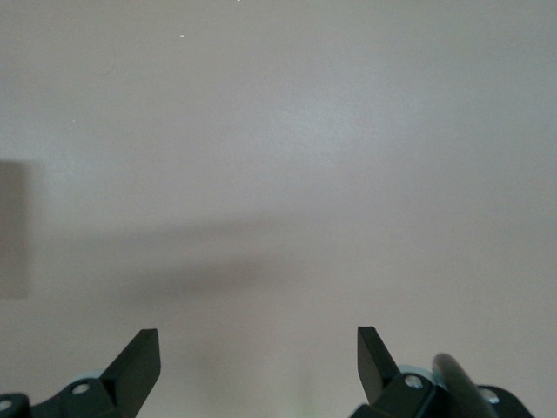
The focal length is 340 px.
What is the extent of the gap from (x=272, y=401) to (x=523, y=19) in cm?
82.6

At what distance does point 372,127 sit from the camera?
59.4 centimetres

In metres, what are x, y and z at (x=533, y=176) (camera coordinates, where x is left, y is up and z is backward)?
(-0.459, 0.062, -0.605)

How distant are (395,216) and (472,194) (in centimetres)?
14.5

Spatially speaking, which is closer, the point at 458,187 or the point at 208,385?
the point at 458,187

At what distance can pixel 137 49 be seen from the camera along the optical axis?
578 mm

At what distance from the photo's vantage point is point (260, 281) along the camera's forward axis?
62.7 cm

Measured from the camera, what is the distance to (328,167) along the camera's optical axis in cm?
60.2

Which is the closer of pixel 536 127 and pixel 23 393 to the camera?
pixel 536 127

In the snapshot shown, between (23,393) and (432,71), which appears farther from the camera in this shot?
(23,393)

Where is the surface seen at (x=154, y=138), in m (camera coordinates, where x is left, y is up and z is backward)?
(0.224, 0.128, -0.596)

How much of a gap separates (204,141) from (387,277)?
417mm

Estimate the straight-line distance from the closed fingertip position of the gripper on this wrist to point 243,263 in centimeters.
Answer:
46.4

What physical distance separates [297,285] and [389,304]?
17.8 centimetres

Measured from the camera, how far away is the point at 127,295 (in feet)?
2.065

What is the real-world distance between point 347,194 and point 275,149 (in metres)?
0.153

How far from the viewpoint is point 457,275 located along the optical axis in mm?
626

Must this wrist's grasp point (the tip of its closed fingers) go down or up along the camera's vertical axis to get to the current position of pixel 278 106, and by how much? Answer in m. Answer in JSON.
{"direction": "up", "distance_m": 0.241}

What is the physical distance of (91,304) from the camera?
0.630 meters

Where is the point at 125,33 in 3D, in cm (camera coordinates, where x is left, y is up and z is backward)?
(26.7, 30.5, -57.5)

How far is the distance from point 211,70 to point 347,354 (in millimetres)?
579

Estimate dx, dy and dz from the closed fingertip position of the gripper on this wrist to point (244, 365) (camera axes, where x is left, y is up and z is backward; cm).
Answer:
(5.8, -23.9, -48.3)

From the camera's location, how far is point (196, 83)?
0.585 meters

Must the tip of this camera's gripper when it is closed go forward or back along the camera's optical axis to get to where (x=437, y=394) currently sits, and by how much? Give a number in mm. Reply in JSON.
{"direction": "back", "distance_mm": 66}

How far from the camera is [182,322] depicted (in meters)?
0.636
